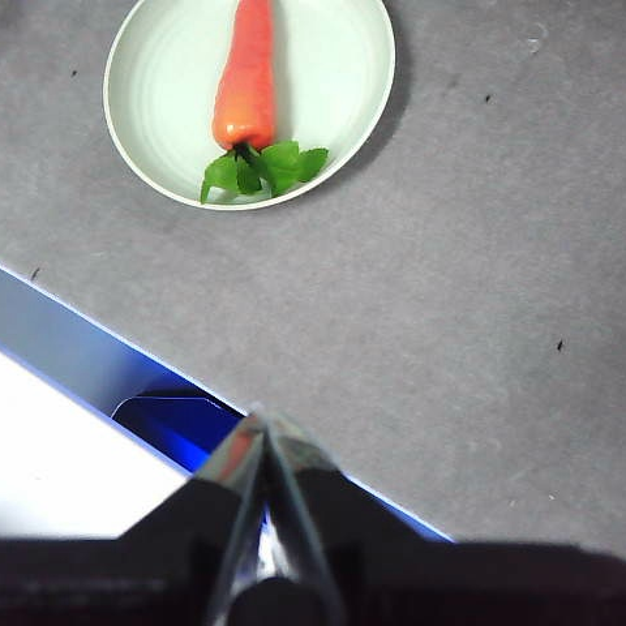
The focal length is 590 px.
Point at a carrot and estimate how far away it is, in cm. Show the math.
Pixel: (244, 111)
Opposite edges: (222, 74), (273, 74)
Apparent size = 273 - 222 = 51 px
Real size ≈ 3.4 cm
Depth = focal length · real size / apparent size = 590 · 3.4 / 51 = 39.3 cm
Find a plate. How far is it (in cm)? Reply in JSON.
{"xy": [333, 44], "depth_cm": 40.8}
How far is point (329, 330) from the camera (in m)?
0.38
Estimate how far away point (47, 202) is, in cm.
43.3
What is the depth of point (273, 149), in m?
0.36
